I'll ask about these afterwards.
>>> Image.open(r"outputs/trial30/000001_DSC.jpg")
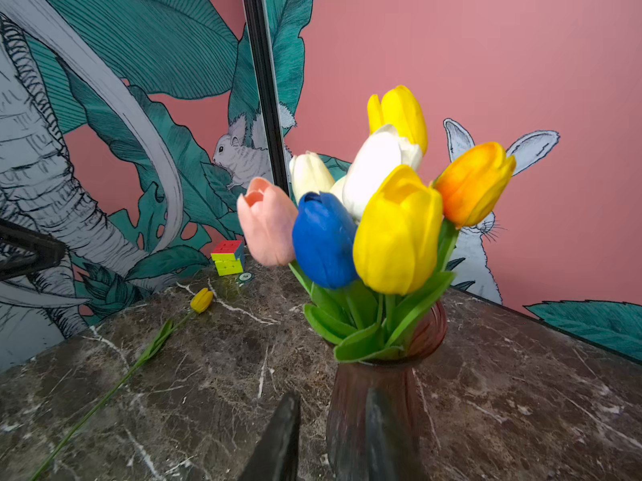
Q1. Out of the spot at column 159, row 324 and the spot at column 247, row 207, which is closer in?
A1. the spot at column 247, row 207

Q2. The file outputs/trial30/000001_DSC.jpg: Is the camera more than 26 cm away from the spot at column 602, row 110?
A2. yes

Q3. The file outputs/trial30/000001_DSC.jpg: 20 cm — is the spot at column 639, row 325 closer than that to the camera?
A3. no

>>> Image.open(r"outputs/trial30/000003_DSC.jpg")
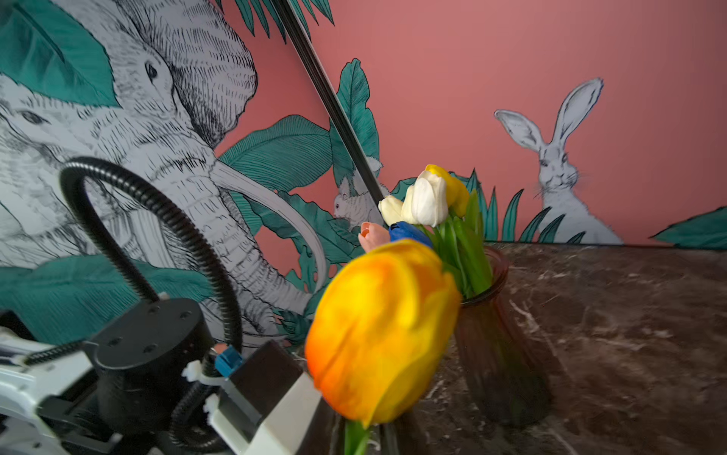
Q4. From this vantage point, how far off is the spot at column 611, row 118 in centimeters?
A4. about 42 cm

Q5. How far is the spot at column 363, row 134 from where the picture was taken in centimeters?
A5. about 83 cm

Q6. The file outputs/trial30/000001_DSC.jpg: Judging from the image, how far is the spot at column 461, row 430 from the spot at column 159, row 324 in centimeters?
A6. about 52 cm

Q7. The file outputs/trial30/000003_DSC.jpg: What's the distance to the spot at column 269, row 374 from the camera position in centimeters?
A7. about 12 cm

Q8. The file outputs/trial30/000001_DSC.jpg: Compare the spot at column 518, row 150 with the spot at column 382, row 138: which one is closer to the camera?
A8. the spot at column 382, row 138

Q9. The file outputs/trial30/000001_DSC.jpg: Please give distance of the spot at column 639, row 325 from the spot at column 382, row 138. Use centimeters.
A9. about 55 cm

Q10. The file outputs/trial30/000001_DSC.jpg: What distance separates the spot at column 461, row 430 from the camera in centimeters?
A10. about 32 cm

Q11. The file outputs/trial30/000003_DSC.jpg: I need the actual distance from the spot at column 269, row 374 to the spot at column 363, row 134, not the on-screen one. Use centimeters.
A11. about 80 cm

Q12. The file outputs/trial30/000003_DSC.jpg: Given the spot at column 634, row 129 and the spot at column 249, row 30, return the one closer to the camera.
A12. the spot at column 634, row 129

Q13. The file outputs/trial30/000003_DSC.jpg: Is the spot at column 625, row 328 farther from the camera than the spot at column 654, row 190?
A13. no

